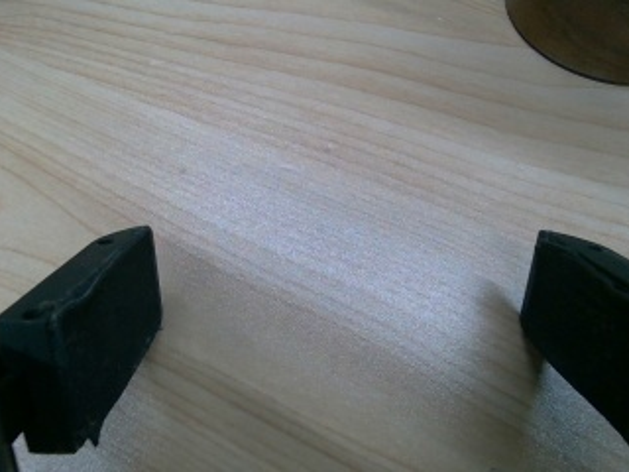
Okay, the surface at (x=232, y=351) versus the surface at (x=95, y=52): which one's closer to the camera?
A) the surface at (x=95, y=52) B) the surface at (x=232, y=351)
B) the surface at (x=232, y=351)

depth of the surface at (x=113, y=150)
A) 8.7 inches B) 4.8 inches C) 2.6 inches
B) 4.8 inches

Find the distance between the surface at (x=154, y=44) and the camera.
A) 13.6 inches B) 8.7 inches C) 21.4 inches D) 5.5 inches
D) 5.5 inches

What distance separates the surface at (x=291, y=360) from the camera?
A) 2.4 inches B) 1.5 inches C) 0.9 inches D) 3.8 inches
D) 3.8 inches

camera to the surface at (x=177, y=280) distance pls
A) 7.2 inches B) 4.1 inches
B) 4.1 inches

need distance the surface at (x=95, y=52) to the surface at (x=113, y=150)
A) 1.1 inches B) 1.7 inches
B) 1.7 inches

